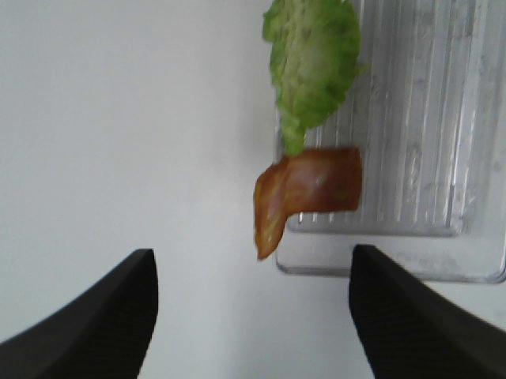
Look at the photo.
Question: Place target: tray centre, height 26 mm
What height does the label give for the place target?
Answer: The label gives a height of 26 mm.

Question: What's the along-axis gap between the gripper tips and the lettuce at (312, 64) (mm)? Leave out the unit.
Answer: 148

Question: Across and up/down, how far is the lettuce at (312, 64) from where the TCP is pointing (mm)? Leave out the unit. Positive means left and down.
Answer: [-40, -49]

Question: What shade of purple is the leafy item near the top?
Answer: It's green, not purple.

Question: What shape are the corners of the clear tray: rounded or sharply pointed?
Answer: Rounded.

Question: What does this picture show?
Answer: A leafy green item and a reddish-brown item lie at the edge of a clear ridged tray on a white surface, with two dark gripper fingers below.

